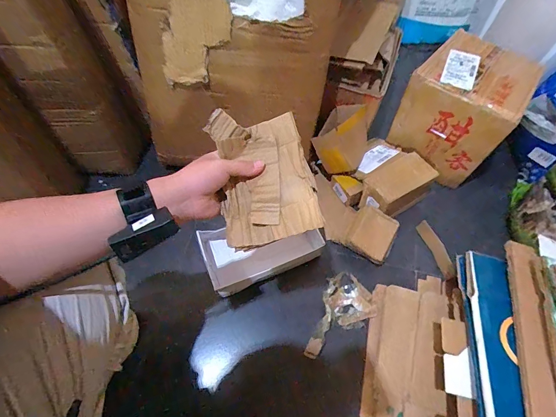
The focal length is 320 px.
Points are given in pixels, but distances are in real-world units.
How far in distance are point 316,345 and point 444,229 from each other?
635 millimetres

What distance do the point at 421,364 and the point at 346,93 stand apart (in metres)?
0.768

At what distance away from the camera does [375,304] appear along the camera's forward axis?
79.2cm

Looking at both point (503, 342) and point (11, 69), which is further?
point (503, 342)

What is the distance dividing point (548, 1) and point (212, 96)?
3.174ft

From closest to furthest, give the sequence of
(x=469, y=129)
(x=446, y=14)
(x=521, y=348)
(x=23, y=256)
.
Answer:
(x=23, y=256) → (x=521, y=348) → (x=469, y=129) → (x=446, y=14)

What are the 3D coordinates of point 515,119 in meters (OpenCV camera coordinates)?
(0.570, -0.213, 0.780)

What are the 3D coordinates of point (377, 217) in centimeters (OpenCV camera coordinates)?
(27.0, 2.3, 88.1)

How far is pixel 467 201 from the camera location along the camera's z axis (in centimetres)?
108.6

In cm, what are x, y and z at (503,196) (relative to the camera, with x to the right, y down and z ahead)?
(71.7, -4.0, 103.4)

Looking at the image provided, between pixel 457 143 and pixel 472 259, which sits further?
pixel 457 143

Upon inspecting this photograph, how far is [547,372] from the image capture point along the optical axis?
21.02 inches

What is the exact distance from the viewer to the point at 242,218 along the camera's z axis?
43.9 centimetres

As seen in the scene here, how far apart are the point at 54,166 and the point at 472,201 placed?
1.149 metres

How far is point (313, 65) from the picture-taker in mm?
972

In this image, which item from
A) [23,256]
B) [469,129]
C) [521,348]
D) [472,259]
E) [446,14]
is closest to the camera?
[23,256]

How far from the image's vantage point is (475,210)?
1.079 m

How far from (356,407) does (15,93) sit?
83.4cm

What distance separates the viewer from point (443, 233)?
1085 mm

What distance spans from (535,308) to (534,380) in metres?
0.123

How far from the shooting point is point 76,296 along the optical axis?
0.398 meters

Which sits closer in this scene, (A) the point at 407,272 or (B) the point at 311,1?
(B) the point at 311,1

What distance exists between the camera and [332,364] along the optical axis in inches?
30.09
